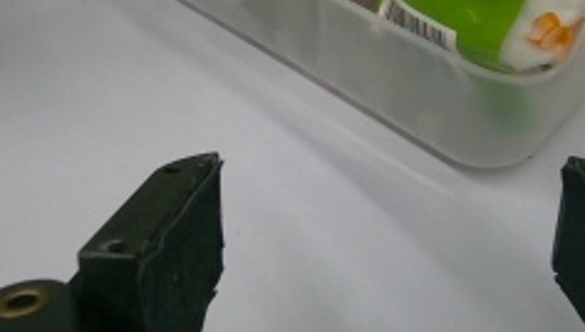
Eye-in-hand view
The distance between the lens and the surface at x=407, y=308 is 0.157 m.
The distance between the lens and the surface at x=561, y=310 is 0.152 m.
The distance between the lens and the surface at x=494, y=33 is 0.139 m.
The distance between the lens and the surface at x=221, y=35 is 0.258 m.
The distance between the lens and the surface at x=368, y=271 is 0.166 m.
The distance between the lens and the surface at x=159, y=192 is 0.084 m.
